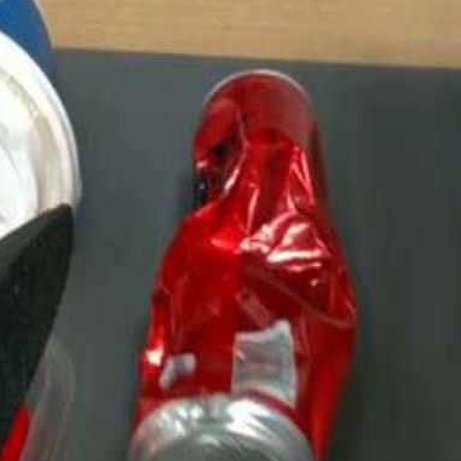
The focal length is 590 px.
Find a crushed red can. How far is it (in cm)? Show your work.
Position in the image: (254, 309)
Edge pixels: (153, 293), (355, 326)
Span in the image = sqrt((355 - 153)^2 + (326 - 293)^2) = 205 px
Physical span: about 7.0 cm
Distance = focal length * physical span / span in the image = 590 * 7.0 / 205 = 20.1 cm
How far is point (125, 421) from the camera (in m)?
0.22
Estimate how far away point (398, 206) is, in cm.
28.0
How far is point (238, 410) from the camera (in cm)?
16.2
